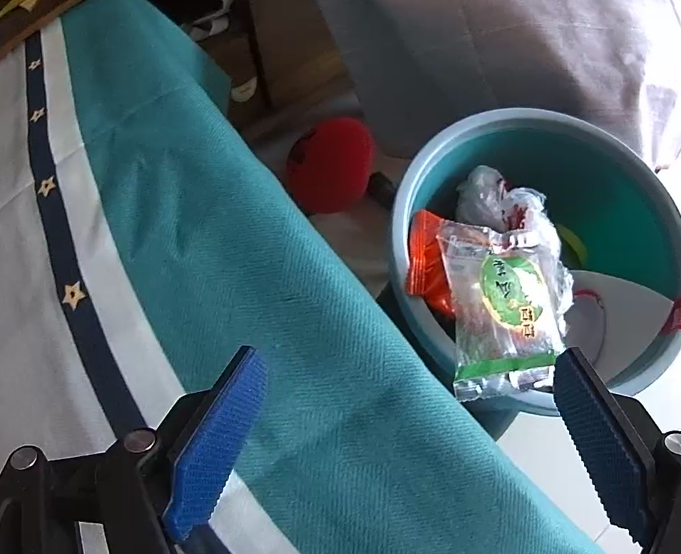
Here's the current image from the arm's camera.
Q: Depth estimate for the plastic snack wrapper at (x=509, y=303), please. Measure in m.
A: 0.24 m
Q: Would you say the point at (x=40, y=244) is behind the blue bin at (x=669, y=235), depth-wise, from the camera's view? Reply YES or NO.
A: NO
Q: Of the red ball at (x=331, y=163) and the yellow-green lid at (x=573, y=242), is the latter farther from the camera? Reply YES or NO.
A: NO
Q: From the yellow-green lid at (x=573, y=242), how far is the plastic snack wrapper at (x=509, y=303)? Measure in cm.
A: 20 cm
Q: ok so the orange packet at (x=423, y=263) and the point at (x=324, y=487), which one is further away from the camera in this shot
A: The orange packet at (x=423, y=263)
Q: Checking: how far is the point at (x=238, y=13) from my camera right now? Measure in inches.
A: 20 in
